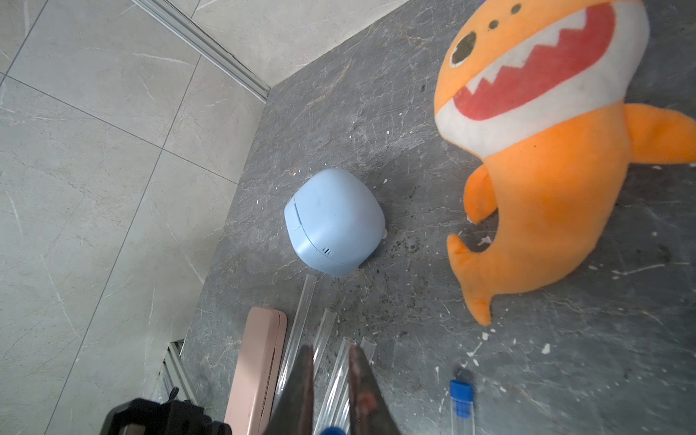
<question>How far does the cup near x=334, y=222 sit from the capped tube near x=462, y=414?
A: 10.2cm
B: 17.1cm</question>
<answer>B</answer>
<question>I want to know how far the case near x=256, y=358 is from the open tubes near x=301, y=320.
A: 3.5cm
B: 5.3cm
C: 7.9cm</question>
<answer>C</answer>
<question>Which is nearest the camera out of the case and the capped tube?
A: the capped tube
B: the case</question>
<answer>A</answer>
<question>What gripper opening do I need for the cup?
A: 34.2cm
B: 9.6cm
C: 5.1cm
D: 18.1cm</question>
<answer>B</answer>
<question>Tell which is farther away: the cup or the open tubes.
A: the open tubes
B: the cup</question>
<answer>A</answer>
